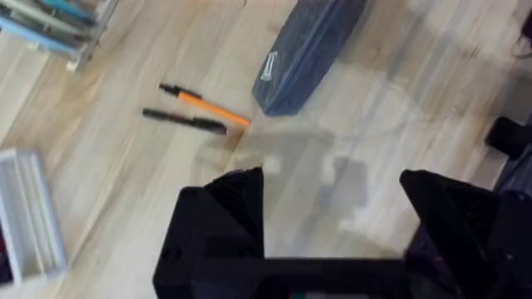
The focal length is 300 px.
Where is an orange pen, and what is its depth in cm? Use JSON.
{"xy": [185, 95], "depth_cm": 44.5}
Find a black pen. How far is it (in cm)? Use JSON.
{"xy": [208, 124], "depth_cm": 44.5}
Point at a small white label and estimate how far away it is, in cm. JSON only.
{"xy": [267, 73], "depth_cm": 41.5}
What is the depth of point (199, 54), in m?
0.46
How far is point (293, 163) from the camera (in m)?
0.45
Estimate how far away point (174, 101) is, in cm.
45.4
